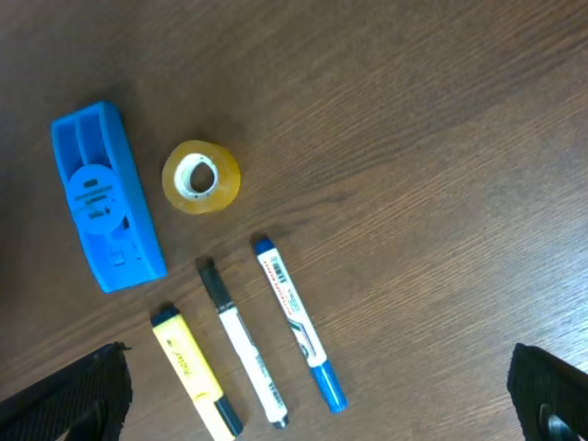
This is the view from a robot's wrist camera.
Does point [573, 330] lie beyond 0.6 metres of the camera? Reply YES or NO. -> NO.
